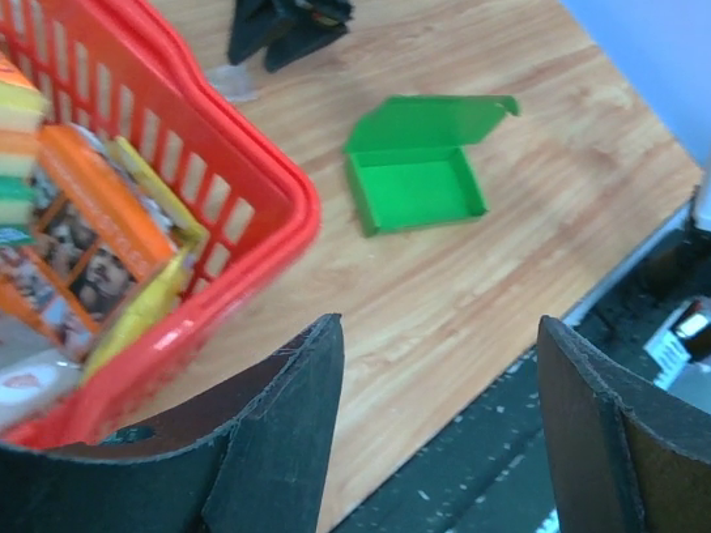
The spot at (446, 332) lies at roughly 52.4 cm from the camera.
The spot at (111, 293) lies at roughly 32.7 cm from the camera.
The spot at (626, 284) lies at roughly 60.4 cm from the camera.
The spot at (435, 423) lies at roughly 48.5 cm from the camera.
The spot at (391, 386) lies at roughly 48.9 cm from the camera.
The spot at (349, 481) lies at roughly 44.8 cm from the camera.
